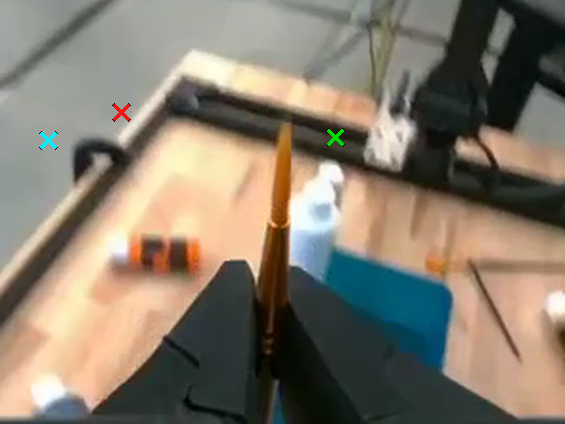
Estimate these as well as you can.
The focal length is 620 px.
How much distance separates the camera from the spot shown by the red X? 241.0 cm.
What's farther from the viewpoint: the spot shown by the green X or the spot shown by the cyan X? The spot shown by the cyan X.
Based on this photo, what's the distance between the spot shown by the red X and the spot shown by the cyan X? 32.8 cm.
